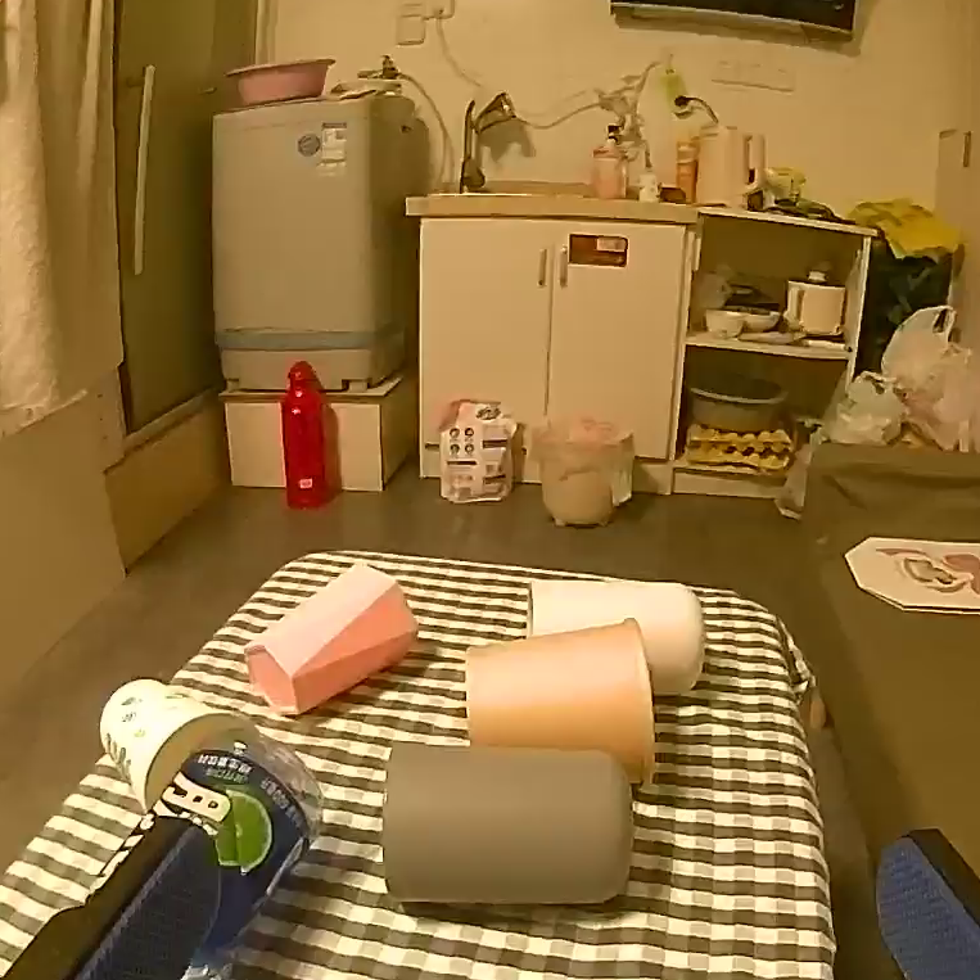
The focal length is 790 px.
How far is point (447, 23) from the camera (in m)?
1.949
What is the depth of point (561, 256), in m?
1.916
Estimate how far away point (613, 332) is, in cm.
200.0
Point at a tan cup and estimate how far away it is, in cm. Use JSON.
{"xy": [577, 689], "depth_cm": 37.5}
